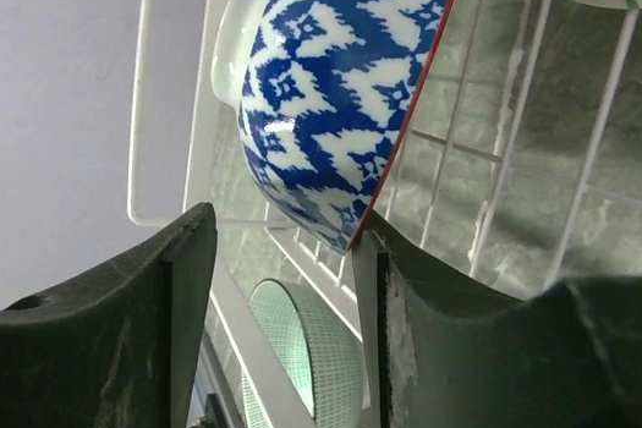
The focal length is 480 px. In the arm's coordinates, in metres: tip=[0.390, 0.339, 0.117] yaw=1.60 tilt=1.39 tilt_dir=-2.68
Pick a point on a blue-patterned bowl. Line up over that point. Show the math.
Blue-patterned bowl: pixel (329, 37)
Where the gripper would land: (538, 222)
Offset right in the image ≈ 0.050 m, ignoring height (the point only appears left of the landing spot because of the viewpoint)
Offset up in the image ≈ 0.034 m
Image right, in the arm's axes = (cos(yaw), sin(yaw)) = (cos(1.60), sin(1.60)) = (-0.029, 1.000)
Image up, in the arm's axes = (-sin(yaw), cos(yaw)) = (-1.000, -0.029)
Move = offset right · image right + offset up · image up = 0.050 · (-0.029, 1.000) + 0.034 · (-1.000, -0.029) = (-0.035, 0.049) m
Goal = tip + move = (0.390, 0.339) + (-0.035, 0.049) = (0.355, 0.388) m
Distance to move = √((-0.035)² + 0.049²) = 0.060 m
Lined up before the move (within 0.02 m)? 0.060 ≥ 0.02, so no
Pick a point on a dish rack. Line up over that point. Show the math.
Dish rack: pixel (323, 270)
Where the gripper would land: (538, 222)
Offset right in the image ≈ -0.094 m
Offset up in the image ≈ -0.019 m
Image right, in the arm's axes = (cos(yaw), sin(yaw)) = (cos(1.60), sin(1.60)) = (-0.029, 1.000)
Image up, in the arm's axes = (-sin(yaw), cos(yaw)) = (-1.000, -0.029)
Move = offset right · image right + offset up · image up = -0.094 · (-0.029, 1.000) + (-0.019) · (-1.000, -0.029) = (0.022, -0.093) m
Goal = tip + move = (0.390, 0.339) + (0.022, -0.093) = (0.412, 0.246) m
Distance to move = √(0.022² + (-0.093)²) = 0.096 m
Lined up before the move (within 0.02 m)? 0.096 ≥ 0.02, so no
